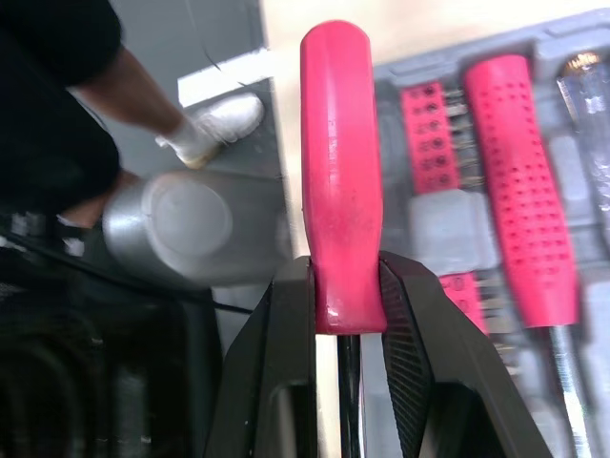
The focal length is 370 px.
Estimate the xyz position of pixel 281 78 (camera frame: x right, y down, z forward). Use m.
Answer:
(-0.014, -0.080, 0.195)

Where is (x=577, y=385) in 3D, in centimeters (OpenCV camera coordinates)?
(9.0, 5.1, 12.4)

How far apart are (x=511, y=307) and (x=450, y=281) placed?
0.89 inches

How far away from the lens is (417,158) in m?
0.15

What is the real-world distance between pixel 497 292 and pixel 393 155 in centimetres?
6.8

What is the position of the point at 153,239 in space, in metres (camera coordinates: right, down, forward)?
(-0.106, 0.005, 0.255)

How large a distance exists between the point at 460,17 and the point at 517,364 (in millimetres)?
152

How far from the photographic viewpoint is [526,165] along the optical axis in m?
0.14

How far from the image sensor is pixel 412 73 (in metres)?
0.16

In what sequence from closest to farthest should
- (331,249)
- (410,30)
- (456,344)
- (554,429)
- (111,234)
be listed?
(456,344)
(331,249)
(554,429)
(410,30)
(111,234)

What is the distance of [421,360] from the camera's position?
6.1 cm

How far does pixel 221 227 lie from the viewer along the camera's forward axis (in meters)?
0.27

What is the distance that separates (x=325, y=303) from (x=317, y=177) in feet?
0.10

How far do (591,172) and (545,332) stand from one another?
2.43 inches

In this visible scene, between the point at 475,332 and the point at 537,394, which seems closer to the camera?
the point at 475,332

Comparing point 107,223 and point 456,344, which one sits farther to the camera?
point 107,223

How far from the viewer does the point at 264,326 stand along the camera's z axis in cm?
6.8

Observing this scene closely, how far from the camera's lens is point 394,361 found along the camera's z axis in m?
0.08

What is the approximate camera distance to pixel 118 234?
26.6cm

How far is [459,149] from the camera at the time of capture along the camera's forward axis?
150mm

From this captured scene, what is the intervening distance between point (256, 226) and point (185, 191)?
62 mm

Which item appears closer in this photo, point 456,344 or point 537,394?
point 456,344

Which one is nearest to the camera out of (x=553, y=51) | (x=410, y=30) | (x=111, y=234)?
(x=553, y=51)
